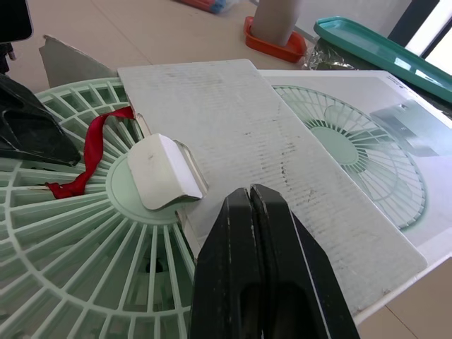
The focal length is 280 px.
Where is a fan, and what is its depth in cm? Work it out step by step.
Pixel: (366, 152)
Opposite edges: (310, 90), (422, 212)
Apparent size = sqrt((422 - 310)**2 + (212 - 90)**2) = 166 px
Actual size ~ 10.3 cm
Depth = focal length * actual size / apparent size = 280 * 10.3 / 166 = 17.4 cm
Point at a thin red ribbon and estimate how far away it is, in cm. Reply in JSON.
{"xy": [93, 152], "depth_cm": 11.2}
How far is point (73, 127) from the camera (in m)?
0.122
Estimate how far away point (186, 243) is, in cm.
10.0
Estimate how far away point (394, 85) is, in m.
0.247
